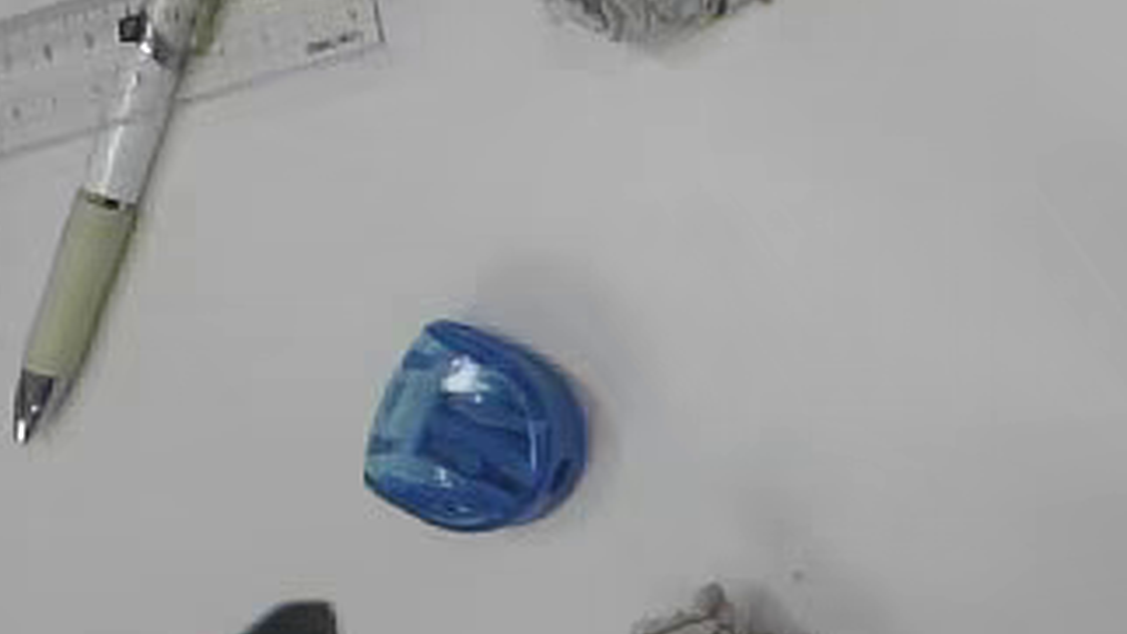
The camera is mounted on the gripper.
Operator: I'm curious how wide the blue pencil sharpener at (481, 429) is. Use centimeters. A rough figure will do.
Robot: 4
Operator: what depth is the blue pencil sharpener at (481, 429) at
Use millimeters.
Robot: 331
